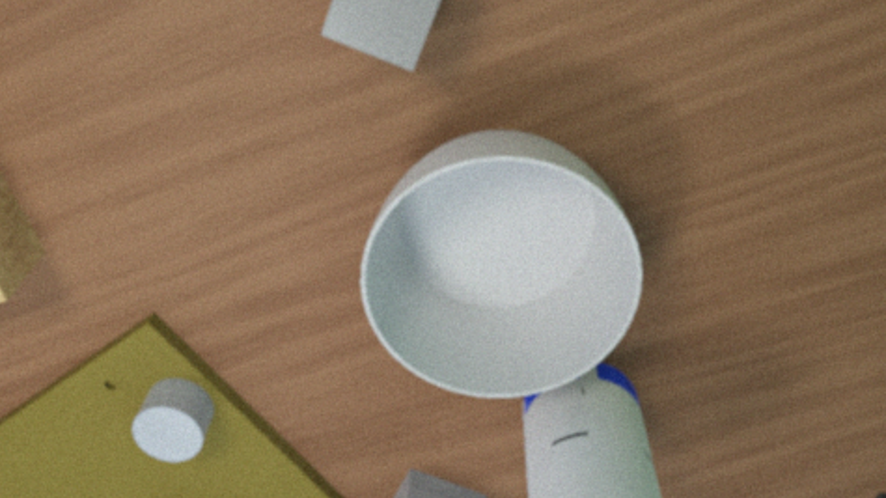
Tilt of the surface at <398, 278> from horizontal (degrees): 74 deg
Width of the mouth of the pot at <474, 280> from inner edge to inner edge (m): 0.10 metres
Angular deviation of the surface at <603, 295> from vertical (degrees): 12 deg
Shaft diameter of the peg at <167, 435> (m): 0.03 metres
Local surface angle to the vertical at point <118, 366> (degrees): 90 deg
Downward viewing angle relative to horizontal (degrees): 62 deg
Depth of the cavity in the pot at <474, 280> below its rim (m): 0.05 metres
